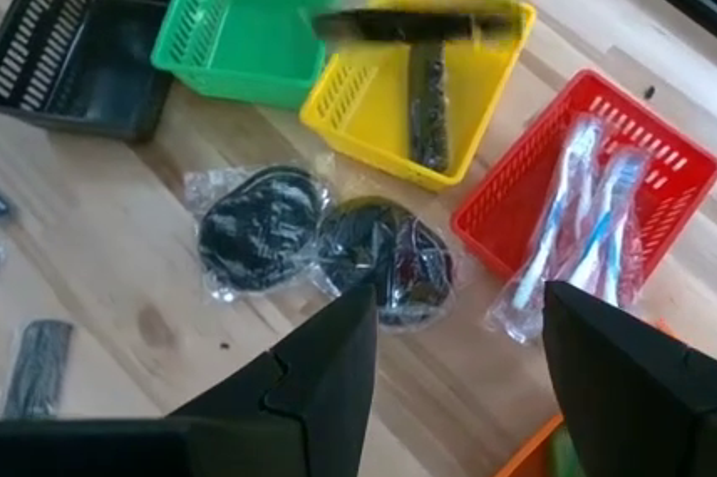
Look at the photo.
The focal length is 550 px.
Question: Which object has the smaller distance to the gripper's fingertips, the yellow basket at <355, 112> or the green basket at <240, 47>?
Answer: The yellow basket.

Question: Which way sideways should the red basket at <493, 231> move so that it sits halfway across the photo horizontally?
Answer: Left.

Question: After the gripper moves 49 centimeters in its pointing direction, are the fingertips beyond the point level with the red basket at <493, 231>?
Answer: Yep.

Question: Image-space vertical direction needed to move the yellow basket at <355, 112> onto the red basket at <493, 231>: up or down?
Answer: Down.

